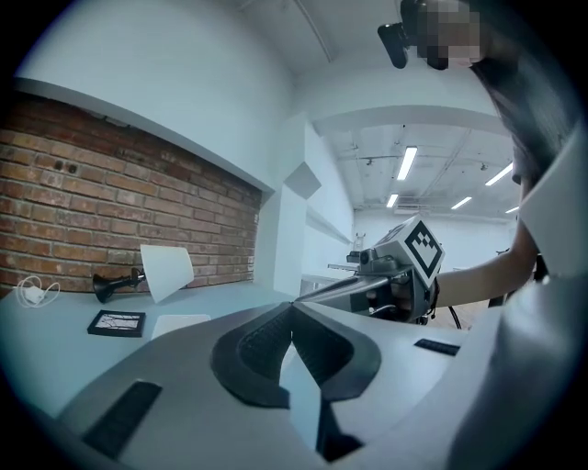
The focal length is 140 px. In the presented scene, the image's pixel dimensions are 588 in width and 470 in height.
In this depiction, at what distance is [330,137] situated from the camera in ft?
7.741

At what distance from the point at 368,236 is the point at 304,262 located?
4.168 m

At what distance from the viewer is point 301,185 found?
1.114 meters

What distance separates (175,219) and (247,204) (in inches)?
18.90

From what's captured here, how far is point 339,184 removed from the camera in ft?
10.183

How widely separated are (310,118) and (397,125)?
7.032 ft

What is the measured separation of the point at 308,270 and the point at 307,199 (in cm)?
116.6

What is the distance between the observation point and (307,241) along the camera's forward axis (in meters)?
2.025

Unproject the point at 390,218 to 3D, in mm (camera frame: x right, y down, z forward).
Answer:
(3801, -640, 4795)

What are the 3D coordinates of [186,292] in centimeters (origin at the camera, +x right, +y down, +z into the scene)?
(-48.9, 26.9, 52.1)

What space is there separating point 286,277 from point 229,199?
680 millimetres

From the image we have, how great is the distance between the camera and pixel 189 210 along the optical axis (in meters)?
0.587

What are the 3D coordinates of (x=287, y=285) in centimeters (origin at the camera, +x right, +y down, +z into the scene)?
(-4.7, 40.3, 103.9)

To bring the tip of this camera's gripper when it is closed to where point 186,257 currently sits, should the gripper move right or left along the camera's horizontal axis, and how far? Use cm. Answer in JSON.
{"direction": "left", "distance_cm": 40.0}

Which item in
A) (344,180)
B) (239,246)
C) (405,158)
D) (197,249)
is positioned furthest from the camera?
(344,180)

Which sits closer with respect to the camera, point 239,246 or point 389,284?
point 389,284

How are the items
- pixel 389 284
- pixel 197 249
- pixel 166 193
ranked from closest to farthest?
1. pixel 389 284
2. pixel 166 193
3. pixel 197 249

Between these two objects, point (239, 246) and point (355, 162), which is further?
point (355, 162)

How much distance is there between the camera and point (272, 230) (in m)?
0.959

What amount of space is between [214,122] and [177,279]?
0.720 meters

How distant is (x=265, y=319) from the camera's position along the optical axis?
0.255 ft

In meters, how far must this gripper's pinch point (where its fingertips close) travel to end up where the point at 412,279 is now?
0.111

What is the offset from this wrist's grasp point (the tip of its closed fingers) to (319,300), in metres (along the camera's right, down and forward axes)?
(0.018, 0.012, 0.018)

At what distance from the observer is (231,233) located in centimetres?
82.3

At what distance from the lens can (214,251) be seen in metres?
0.716

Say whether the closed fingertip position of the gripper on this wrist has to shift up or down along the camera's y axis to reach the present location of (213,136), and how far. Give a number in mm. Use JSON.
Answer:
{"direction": "up", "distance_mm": 523}
